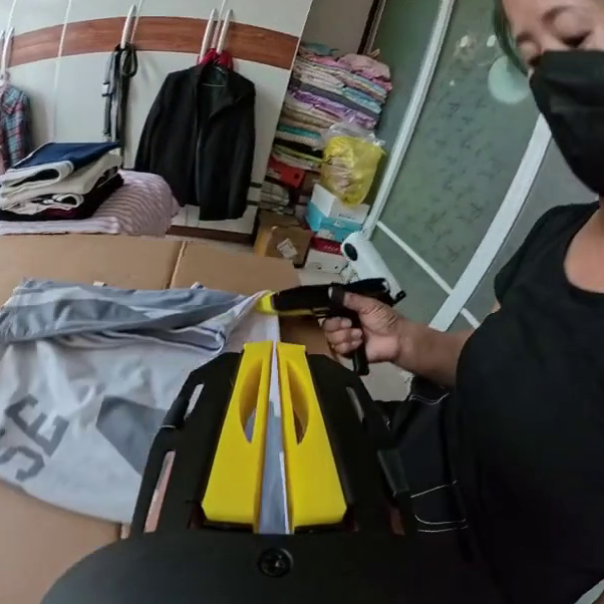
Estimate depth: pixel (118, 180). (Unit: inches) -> About 40 inches
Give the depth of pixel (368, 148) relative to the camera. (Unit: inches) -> About 76 inches
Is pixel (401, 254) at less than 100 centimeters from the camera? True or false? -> False
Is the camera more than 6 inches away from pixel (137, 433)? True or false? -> True
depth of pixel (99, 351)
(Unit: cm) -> About 35 centimeters
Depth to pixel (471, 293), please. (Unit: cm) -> About 130 centimeters
